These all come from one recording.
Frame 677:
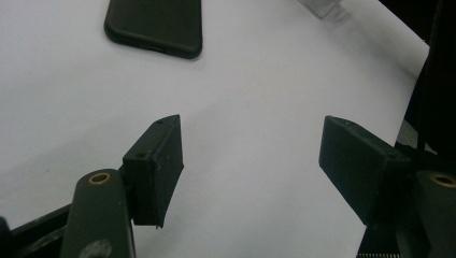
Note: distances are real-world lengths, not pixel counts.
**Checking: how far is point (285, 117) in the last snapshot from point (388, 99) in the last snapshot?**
Around 18.2 cm.

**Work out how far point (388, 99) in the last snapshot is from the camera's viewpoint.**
About 30.4 cm.

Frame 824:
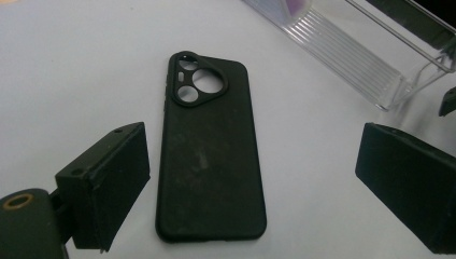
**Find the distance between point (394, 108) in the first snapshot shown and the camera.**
The depth is 30.0 cm.

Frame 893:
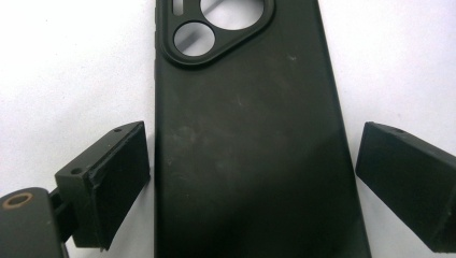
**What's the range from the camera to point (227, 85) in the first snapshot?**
That's 20.7 cm.

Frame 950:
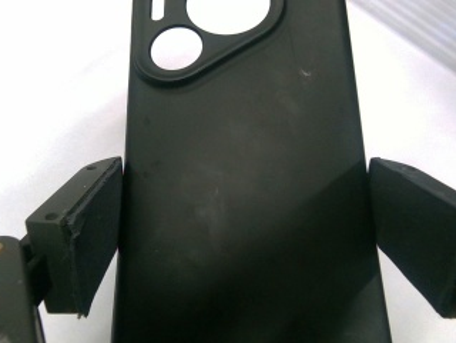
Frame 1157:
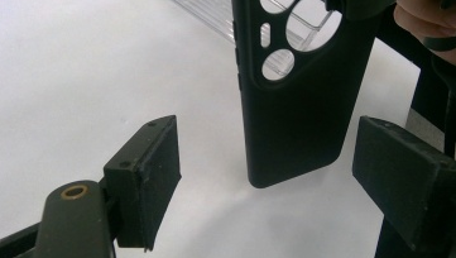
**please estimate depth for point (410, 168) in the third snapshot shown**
Maybe 6.6 cm.

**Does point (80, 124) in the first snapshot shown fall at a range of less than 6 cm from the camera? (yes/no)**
no

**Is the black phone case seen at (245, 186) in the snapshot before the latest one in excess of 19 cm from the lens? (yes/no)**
no

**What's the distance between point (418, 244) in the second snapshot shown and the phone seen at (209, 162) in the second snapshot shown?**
About 20.0 cm apart.

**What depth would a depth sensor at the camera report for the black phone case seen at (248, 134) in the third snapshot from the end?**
Its depth is about 9.3 cm.

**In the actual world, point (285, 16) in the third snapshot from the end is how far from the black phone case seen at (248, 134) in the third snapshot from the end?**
Estimated: 5.9 cm.

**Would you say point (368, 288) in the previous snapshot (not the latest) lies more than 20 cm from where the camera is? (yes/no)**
no

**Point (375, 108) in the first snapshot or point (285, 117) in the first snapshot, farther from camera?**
Point (375, 108) in the first snapshot is the more distant one.

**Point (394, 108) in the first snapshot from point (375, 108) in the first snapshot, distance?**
Around 4.0 cm.

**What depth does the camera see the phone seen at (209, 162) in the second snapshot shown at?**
Depth: 17.8 cm.

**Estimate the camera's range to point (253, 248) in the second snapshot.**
I'd say 16.6 cm.

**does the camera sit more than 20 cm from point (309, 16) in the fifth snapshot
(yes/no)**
yes

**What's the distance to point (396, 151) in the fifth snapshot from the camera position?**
Roughly 8.2 cm from the viewpoint.

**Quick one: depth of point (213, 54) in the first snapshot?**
It's roughly 21.7 cm from the lens.

